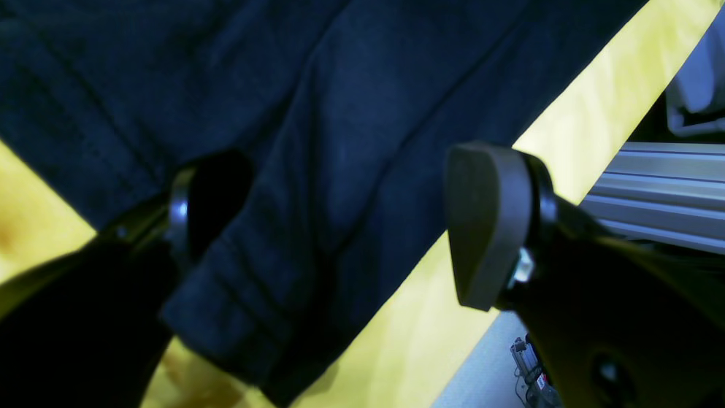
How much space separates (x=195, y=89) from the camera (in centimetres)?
10.8

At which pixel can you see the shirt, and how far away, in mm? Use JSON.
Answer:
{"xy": [318, 74], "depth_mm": 127}

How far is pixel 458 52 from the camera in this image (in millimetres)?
154

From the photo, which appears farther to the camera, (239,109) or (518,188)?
(239,109)

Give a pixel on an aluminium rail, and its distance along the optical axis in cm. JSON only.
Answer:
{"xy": [698, 184], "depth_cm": 25.7}

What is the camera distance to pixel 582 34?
0.224 m

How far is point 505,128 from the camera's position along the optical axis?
0.174 meters

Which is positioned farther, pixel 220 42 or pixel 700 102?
pixel 700 102

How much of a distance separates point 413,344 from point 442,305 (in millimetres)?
24

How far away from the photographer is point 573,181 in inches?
9.65

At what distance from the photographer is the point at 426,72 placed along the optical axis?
14.7cm

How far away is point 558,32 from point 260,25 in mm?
172

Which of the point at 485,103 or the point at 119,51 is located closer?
the point at 119,51

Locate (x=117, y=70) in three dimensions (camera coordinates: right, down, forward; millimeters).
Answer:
(-62, -34, 98)

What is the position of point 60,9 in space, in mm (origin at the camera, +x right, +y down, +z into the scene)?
(-82, -53, 104)

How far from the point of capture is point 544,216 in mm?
81

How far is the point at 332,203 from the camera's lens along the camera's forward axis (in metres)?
0.134

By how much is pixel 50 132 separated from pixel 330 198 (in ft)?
0.268

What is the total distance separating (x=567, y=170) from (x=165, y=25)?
0.224 m
